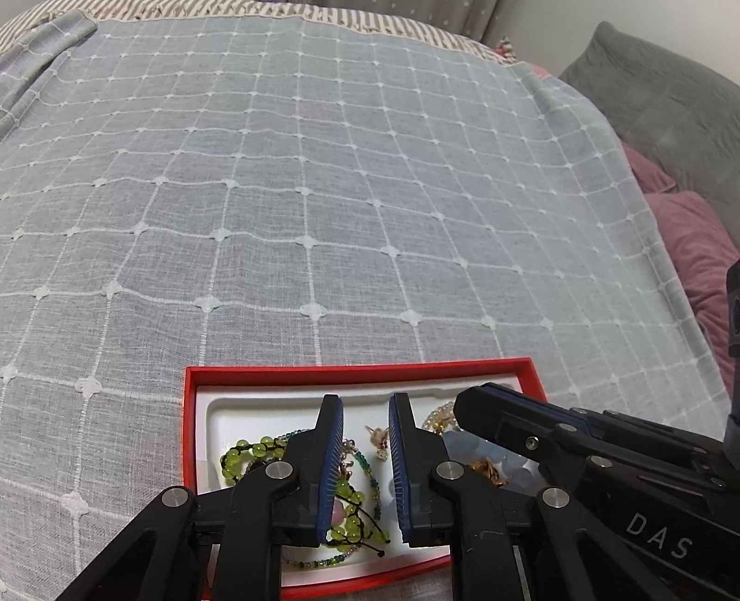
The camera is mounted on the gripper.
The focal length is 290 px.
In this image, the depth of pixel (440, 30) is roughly 0.642 m.
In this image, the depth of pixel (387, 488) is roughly 0.137 m.
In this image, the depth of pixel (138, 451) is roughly 0.137 m.
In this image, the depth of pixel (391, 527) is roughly 0.126 m.
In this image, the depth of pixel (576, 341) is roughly 0.293 m.
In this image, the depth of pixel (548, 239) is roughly 0.406 m.
